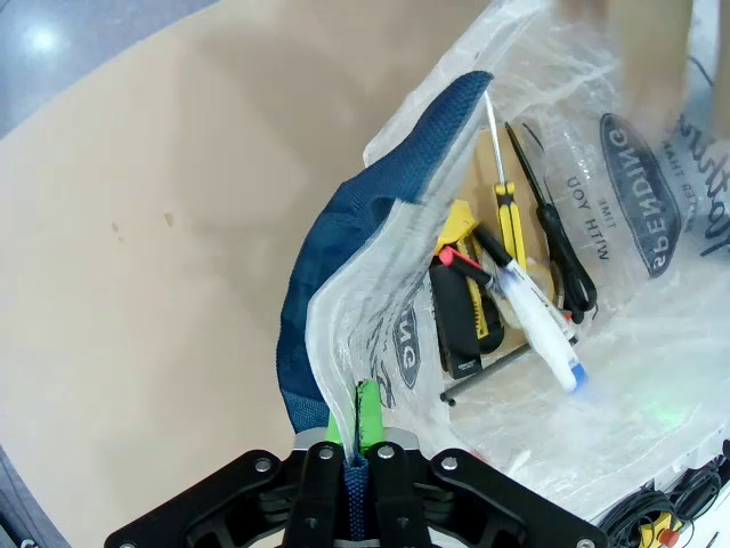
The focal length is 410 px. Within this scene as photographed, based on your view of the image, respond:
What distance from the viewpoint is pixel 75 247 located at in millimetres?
332

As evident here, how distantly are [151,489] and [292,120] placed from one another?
1.319 feet

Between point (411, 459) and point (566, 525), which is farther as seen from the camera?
point (411, 459)

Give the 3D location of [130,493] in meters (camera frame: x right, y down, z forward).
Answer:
(-0.245, 0.230, 0.364)

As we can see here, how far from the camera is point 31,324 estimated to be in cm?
32.9

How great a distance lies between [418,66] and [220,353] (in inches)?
13.12

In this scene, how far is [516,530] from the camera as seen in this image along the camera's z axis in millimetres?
71

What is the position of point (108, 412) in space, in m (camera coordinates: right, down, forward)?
(-0.249, 0.131, 0.353)

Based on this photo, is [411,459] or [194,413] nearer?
[411,459]

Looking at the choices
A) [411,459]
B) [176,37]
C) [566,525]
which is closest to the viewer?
[566,525]

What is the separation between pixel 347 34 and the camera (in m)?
0.35

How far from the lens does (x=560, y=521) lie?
0.223 ft

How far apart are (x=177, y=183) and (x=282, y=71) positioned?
141 mm

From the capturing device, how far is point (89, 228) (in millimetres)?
333

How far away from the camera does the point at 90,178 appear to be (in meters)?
0.33

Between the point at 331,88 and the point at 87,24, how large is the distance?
0.28m

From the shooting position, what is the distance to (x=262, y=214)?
359 mm
